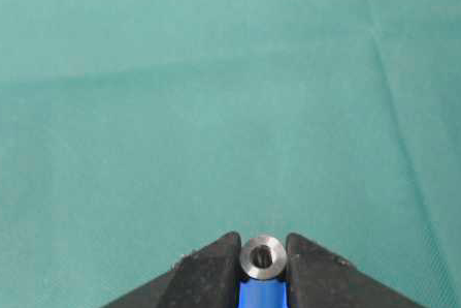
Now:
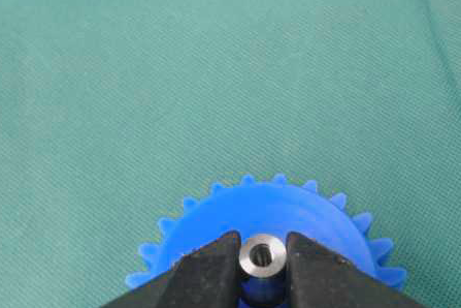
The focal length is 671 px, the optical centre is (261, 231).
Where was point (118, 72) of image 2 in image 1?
[131, 161]
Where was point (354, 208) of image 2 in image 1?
hidden
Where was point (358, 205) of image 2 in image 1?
hidden
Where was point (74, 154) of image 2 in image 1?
[94, 230]
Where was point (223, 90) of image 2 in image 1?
[219, 177]
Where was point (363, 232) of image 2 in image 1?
hidden
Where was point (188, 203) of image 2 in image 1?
hidden
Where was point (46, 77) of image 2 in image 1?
[71, 163]
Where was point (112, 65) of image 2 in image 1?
[127, 155]
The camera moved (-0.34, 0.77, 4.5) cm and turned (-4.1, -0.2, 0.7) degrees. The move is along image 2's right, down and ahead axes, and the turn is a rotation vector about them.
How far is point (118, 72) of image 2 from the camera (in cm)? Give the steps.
Same point in image 1: (131, 161)
Lens distortion: small
Corrected for the turn = (131, 161) rotated by (4.1, 0.2, -0.7) degrees = (131, 114)
Disparity in y = 114 - 72 = 42 px
Pixels from centre = 114 - 231 = -117 px
Depth = (focal length · move down - pixels from centre · move ahead) / disparity = (671 · 0.77 - (-117) · 4.5) / 42 = (516.67 - (-526.5)) / 42 = 1043.17 / 42 = 24.8 cm
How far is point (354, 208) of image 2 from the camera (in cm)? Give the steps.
Same point in image 1: hidden, so can't triangulate
Depth by eye ≈ 22.6 cm
